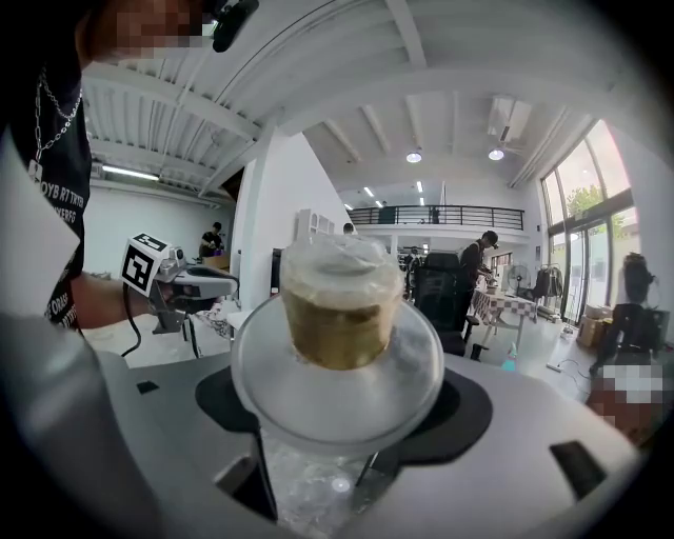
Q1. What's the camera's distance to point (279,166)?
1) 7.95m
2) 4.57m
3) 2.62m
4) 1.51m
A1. 4

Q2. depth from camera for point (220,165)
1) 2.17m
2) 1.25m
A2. 1

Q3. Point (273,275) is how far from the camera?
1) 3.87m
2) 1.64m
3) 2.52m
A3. 2

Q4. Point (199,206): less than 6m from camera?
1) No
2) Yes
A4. 2

